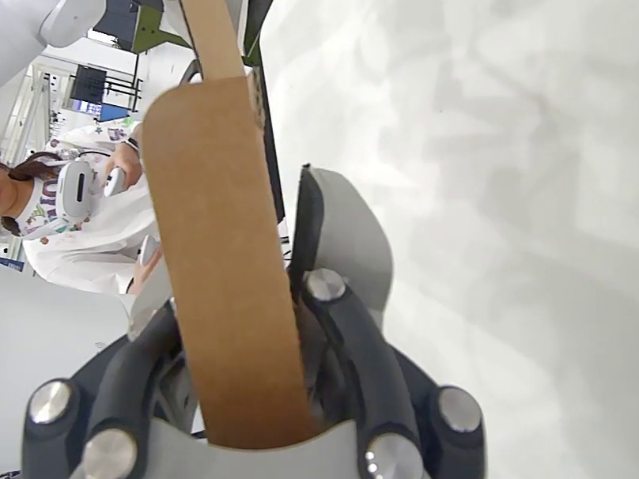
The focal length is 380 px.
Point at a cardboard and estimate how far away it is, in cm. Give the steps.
Position in the image: (203, 152)
Edges: (145, 170), (263, 148)
Span in pixels = sqrt((263 - 145)**2 + (170 - 148)**2) = 120 px
Actual span ~ 2.3 cm
Distance from the camera = focal length * actual span / span in pixels = 380 * 2.3 / 120 = 7.3 cm
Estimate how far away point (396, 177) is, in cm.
31.5
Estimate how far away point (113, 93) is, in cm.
507.4
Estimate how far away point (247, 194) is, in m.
0.072
